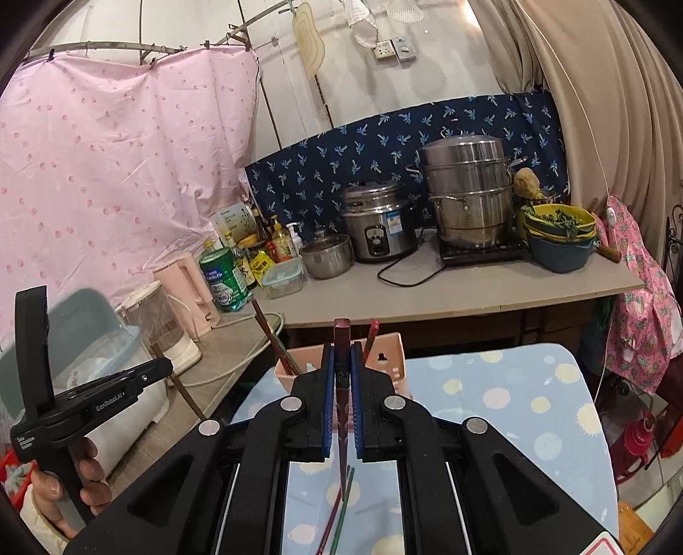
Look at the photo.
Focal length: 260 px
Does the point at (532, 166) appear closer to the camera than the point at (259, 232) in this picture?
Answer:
yes
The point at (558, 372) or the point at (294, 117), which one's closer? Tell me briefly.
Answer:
Should be the point at (558, 372).
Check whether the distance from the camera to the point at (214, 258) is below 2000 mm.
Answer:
yes
